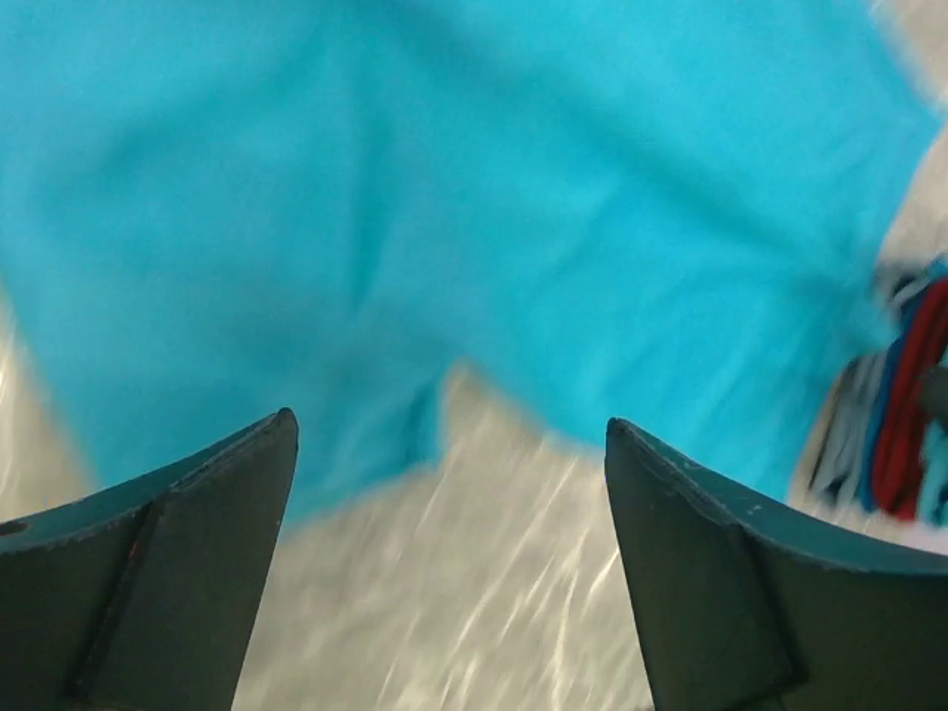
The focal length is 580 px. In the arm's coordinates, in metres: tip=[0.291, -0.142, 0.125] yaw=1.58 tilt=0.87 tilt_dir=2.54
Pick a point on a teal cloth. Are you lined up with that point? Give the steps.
Teal cloth: pixel (619, 206)
Going straight down, the gripper lands at: (307, 354)
Error right in the picture ≈ 0.175 m
Error up in the picture ≈ 0.066 m
Picture right, in the arm's axes = (cos(yaw), sin(yaw)) = (cos(1.58), sin(1.58)) = (-0.009, 1.000)
Picture up, in the arm's axes = (-sin(yaw), cos(yaw)) = (-1.000, -0.009)
Move = error right × picture right + error up × picture up = 0.175 × (-0.009, 1.000) + 0.066 × (-1.000, -0.009) = (-0.068, 0.174) m
Target = tip + move = (0.291, -0.142) + (-0.068, 0.174) = (0.223, 0.032) m
Length of the move = √((-0.068)² + 0.174²) = 0.187 m
Lined up (within 0.02 m)? 0.187 ≥ 0.02, so no
